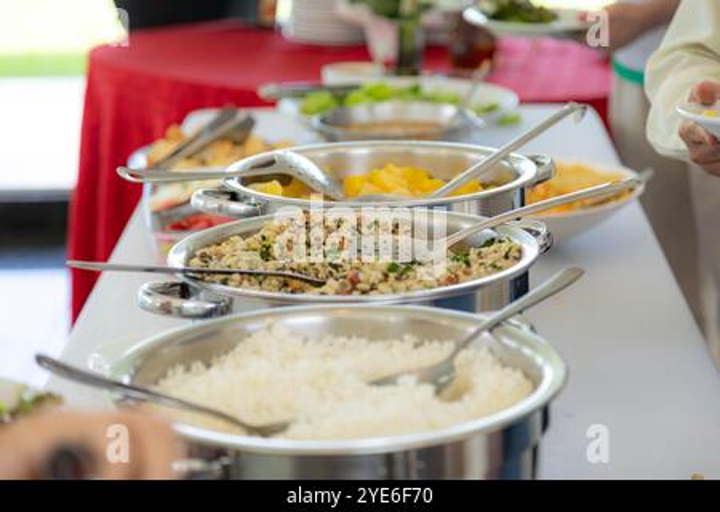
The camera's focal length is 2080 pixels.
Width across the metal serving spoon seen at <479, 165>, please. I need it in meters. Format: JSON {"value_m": 0.08}
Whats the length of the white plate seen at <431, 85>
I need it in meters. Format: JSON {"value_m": 0.35}
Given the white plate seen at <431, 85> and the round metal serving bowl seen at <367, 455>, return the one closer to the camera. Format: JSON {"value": "round metal serving bowl"}
